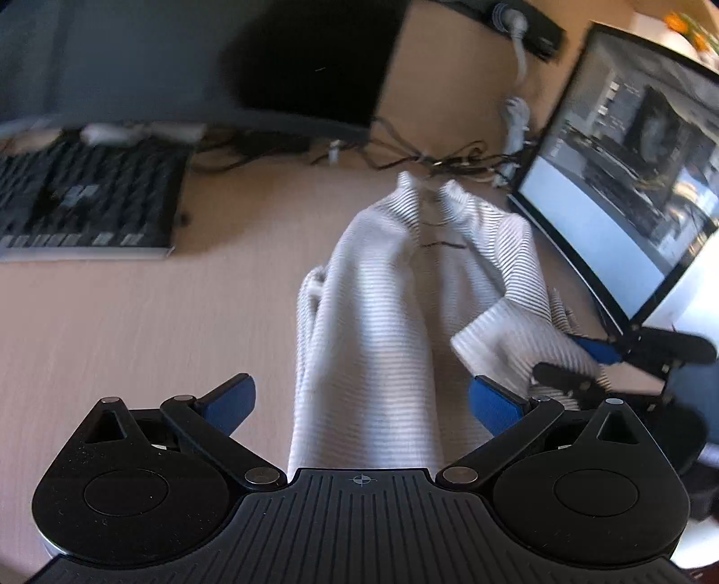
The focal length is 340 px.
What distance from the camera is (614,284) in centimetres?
37.2

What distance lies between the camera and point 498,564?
1.40 inches

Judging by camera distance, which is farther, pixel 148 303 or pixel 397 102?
pixel 397 102

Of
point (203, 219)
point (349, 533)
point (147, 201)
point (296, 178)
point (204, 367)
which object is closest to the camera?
point (349, 533)

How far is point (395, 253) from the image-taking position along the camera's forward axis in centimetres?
29.1

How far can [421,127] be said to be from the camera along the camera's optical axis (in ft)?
1.677

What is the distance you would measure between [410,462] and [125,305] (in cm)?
21.7

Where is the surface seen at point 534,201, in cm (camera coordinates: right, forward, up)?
(30.5, 52.1, 16.5)

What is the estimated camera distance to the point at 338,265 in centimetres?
26.4

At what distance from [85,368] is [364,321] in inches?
7.71

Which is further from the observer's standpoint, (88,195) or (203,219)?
(203,219)

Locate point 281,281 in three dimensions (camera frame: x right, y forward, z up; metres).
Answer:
(-0.065, 0.267, 0.010)

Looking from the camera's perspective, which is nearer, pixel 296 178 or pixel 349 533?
pixel 349 533

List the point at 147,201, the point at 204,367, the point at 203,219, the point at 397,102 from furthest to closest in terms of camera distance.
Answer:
the point at 397,102 → the point at 203,219 → the point at 147,201 → the point at 204,367

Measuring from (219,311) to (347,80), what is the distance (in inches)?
8.93

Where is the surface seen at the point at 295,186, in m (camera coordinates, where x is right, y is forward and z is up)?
(-0.080, 0.382, 0.129)

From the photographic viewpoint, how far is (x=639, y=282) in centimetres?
33.1

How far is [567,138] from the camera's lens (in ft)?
1.428

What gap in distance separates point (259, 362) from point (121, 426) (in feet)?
0.472

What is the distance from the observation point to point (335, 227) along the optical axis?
346 mm

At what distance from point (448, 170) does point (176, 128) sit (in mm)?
437

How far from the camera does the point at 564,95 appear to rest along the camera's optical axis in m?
0.418

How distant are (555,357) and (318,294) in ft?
0.601
